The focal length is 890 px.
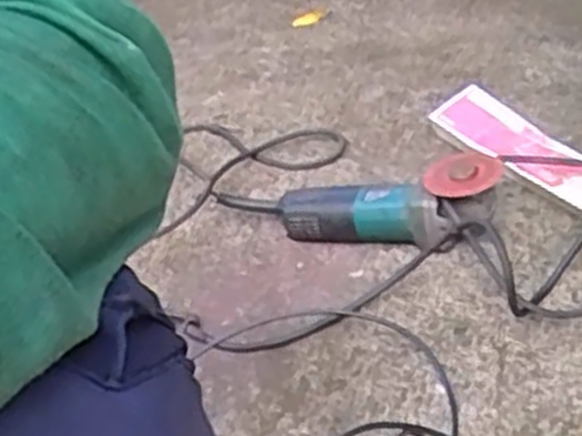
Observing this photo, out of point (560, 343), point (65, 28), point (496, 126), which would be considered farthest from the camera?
point (496, 126)

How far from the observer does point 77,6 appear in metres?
0.268

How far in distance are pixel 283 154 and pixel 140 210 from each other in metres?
0.970

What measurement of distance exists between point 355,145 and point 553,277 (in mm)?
404

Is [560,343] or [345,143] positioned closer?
[560,343]

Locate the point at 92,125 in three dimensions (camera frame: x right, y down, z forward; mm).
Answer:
(-56, -27, 261)

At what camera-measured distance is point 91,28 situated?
0.879 ft

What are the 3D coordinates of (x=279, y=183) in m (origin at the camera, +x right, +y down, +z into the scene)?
(-0.015, -0.046, 1.207)

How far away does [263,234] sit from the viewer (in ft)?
3.687

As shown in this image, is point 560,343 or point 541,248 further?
point 541,248

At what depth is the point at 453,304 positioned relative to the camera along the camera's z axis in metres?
0.934

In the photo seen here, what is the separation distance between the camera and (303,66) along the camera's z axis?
57.58 inches

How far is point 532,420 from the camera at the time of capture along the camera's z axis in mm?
782

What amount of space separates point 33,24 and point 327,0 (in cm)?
147.6

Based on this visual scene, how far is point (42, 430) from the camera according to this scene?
23.1 centimetres

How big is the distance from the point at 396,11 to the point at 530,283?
0.811 meters

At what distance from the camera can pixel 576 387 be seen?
0.802 meters

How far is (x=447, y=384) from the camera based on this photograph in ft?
2.768

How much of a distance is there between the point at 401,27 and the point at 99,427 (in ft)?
4.533

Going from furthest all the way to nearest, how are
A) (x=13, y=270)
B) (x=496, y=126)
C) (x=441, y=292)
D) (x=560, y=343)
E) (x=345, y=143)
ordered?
(x=345, y=143) → (x=496, y=126) → (x=441, y=292) → (x=560, y=343) → (x=13, y=270)

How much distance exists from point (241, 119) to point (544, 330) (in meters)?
0.647

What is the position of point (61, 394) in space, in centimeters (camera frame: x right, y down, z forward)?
(-5.8, 4.5, 23.6)

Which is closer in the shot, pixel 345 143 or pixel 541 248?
pixel 541 248
